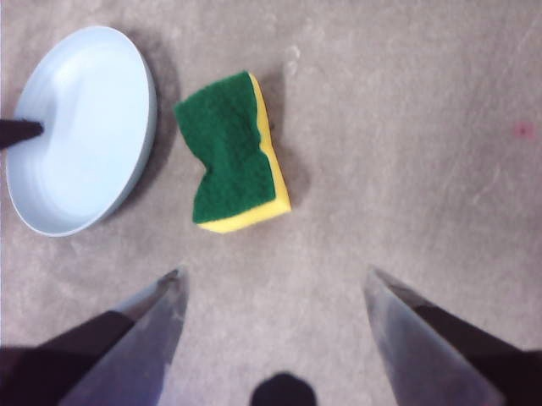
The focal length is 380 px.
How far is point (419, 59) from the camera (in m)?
0.249
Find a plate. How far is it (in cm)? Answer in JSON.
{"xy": [84, 127], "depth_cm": 38.2}
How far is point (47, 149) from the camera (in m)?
0.404
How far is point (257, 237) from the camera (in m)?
0.283
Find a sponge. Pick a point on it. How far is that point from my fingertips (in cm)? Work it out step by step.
Where the fingertips would meet: at (277, 275), depth: about 13.4 cm
Sponge: at (229, 152), depth: about 26.0 cm
Ahead = object depth - fingertip depth = 26.0 - 13.4 = 12.6 cm
Right of the fingertips: about -3.2 cm
Down from the fingertips: about -6.0 cm
Total distance = sqrt(ahead^2 + right^2 + down^2) = sqrt(12.6^2 + (-3.2)^2 + (-6.0)^2) = 14.3 cm
